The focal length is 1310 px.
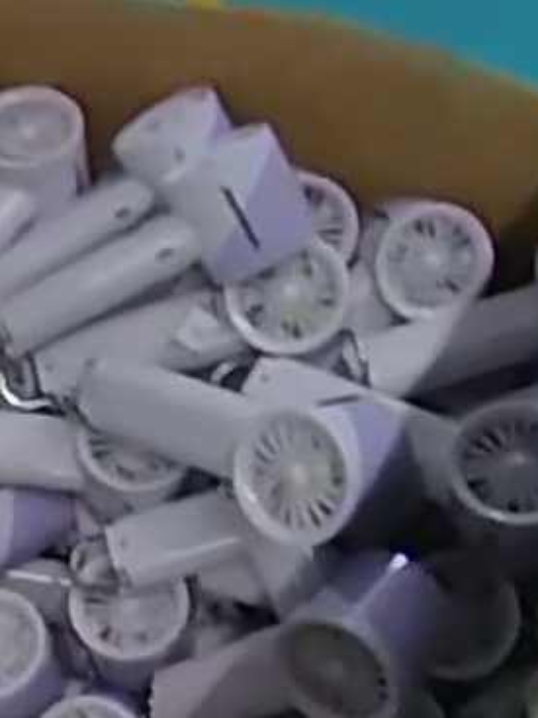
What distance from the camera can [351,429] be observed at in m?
0.60

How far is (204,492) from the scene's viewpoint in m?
0.69

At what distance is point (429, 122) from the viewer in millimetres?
724

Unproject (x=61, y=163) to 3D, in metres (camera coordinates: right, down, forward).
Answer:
(-0.116, -0.109, 0.734)

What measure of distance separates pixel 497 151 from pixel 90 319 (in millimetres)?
237

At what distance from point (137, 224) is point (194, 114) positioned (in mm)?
69

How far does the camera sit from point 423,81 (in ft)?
2.31

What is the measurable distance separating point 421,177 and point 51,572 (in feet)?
1.03

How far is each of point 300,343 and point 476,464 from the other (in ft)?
0.38

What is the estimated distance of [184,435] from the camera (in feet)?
2.10

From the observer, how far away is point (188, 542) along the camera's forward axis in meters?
0.68

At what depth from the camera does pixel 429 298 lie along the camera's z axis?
73.4cm

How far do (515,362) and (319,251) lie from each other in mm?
117

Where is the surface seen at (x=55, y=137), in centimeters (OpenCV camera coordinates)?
(-11.9, -12.3, 73.2)

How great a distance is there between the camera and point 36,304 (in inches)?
28.58

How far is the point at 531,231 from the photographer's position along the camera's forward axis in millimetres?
757

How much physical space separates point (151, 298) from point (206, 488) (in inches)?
4.16

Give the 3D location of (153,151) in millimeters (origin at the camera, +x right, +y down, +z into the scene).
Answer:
(-63, -112, 718)
